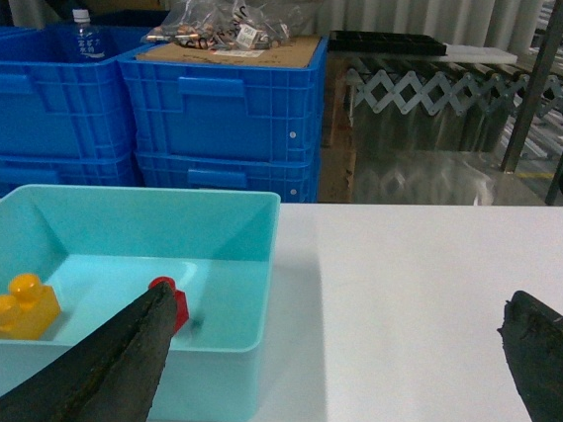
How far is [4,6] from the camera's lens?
1.248 metres

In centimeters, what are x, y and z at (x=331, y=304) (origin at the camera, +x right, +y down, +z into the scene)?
(5.8, 10.8, 45.4)

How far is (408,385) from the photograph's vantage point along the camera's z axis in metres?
0.366

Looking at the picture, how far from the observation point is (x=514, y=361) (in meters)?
0.092

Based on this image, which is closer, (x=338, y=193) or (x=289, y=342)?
(x=289, y=342)

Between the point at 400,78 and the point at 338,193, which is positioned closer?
the point at 338,193

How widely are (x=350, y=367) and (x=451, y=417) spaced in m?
0.097

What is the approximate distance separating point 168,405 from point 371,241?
0.350m

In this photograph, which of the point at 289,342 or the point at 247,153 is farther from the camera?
the point at 247,153

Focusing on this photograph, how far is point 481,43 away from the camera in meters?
1.994

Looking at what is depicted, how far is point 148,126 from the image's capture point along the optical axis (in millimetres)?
689

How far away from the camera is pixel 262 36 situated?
0.822 m

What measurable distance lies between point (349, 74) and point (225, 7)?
0.736 metres

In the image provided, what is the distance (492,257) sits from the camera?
54.3cm

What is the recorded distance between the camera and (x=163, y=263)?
1.673 feet

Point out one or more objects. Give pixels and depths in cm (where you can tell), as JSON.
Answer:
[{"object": "blue box", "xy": [234, 375], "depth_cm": 28.9}, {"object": "metal lattice", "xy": [439, 92], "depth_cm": 152.5}, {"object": "red block", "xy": [181, 303]}]

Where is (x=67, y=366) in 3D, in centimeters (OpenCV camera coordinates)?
(-3.9, 2.8, 7.3)

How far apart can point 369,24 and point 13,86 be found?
177.4cm
